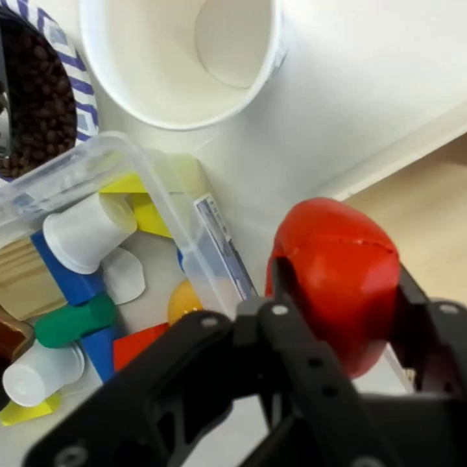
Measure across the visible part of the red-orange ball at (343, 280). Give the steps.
Real span ≈ 5.4 cm
Edge pixels: (283, 221), (392, 329)
Span in pixels = √((392 - 283)² + (329 - 221)²) = 153 px
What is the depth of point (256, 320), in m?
0.124
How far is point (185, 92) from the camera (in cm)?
25.4
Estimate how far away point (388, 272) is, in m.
0.146
